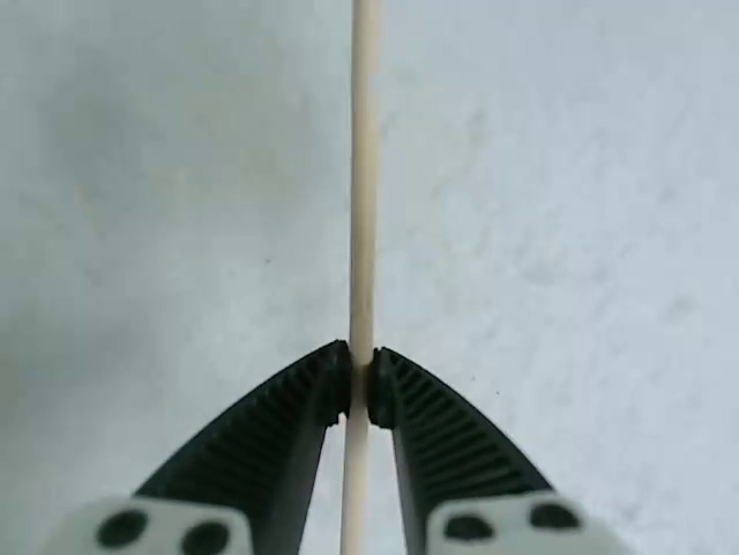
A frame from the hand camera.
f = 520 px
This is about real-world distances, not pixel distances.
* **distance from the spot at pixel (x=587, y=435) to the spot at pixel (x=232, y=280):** 157 mm
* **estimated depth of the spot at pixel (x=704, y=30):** 220 mm
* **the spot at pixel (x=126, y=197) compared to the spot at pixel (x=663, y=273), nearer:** the spot at pixel (x=126, y=197)
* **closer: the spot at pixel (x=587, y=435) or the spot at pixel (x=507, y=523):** the spot at pixel (x=507, y=523)
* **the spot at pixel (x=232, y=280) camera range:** 193 mm
